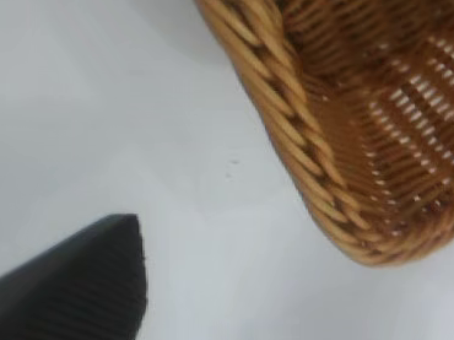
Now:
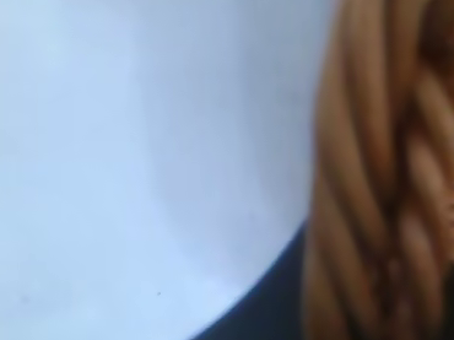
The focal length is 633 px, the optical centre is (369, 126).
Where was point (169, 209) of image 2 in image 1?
[119, 11]
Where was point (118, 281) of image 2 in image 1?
[97, 75]
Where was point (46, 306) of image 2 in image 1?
[49, 103]
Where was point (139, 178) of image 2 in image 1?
out of view
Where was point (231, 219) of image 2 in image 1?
[165, 12]
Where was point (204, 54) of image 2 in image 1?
out of view
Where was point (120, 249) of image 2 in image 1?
[92, 49]
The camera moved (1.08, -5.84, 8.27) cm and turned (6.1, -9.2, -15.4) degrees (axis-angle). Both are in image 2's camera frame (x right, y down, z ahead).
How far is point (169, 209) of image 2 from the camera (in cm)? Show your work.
In image 1: (119, 11)
Lens distortion: small
With the camera's turn undone = (119, 11) rotated by (-6.1, 9.2, 15.4) degrees = (260, 37)
Parallax in y = 37 − 209 = -172 px
Pixels from centre = 37 − 126 = -89 px
Depth = (focal length × move down − pixels from centre × move ahead) ÷ parallax = (633 × (-5.84) − (-89) × 8.27) ÷ (-172) = (-3696.72 − (-736.03)) ÷ (-172) = -2960.69 ÷ (-172) = 17.2 cm
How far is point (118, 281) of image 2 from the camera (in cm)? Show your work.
In image 1: (97, 75)
Lens distortion: small
With the camera's turn undone = (97, 75) rotated by (-6.1, 9.2, 15.4) degrees = (224, 90)
Parallax in y = 90 − 281 = -191 px
Pixels from centre = 90 − 126 = -36 px
Depth = (focal length × move down − pixels from centre × move ahead) ÷ parallax = (633 × (-5.84) − (-36) × 8.27) ÷ (-191) = (-3696.72 − (-297.72)) ÷ (-191) = -3399 ÷ (-191) = 17.8 cm
